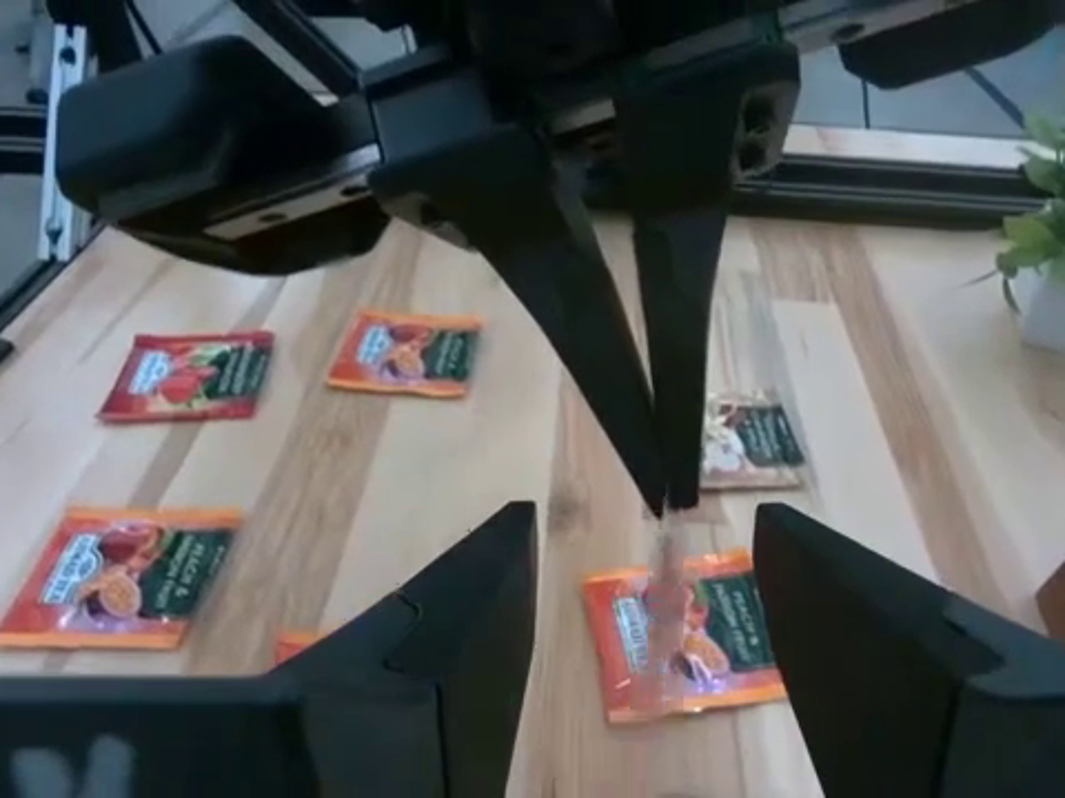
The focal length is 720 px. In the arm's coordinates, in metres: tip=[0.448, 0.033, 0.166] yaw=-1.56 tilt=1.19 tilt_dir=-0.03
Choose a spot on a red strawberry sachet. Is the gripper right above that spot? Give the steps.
Red strawberry sachet: at (194, 375)
Where the gripper would land: below the image
Offset right in the image ~ -0.204 m
Offset up in the image ~ 0.227 m
Image right, in the arm's axes = (cos(yaw), sin(yaw)) = (cos(-1.56), sin(-1.56)) = (0.011, -1.000)
Image up, in the arm's axes = (-sin(yaw), cos(yaw)) = (1.000, 0.011)
Move = offset right * image right + offset up * image up = -0.204 * (0.011, -1.000) + 0.227 * (1.000, 0.011) = (0.225, 0.206) m
Goal = tip + move = (0.448, 0.033) + (0.225, 0.206) = (0.673, 0.239) m
Distance to move = sqrt(0.225**2 + 0.206**2) = 0.305 m
Lined up (within 0.02 m)? 0.305 >= 0.02, so no
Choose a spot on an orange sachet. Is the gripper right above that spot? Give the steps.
Orange sachet: at (112, 595)
Where the gripper would land: below the image
Offset right in the image ~ -0.185 m
Offset up in the image ~ 0.093 m
Image right, in the arm's axes = (cos(yaw), sin(yaw)) = (cos(-1.56), sin(-1.56)) = (0.011, -1.000)
Image up, in the arm's axes = (-sin(yaw), cos(yaw)) = (1.000, 0.011)
Move = offset right * image right + offset up * image up = -0.185 * (0.011, -1.000) + 0.093 * (1.000, 0.011) = (0.091, 0.186) m
Goal = tip + move = (0.448, 0.033) + (0.091, 0.186) = (0.539, 0.219) m
Distance to move = sqrt(0.091**2 + 0.186**2) = 0.207 m
Lined up (within 0.02 m)? 0.207 >= 0.02, so no
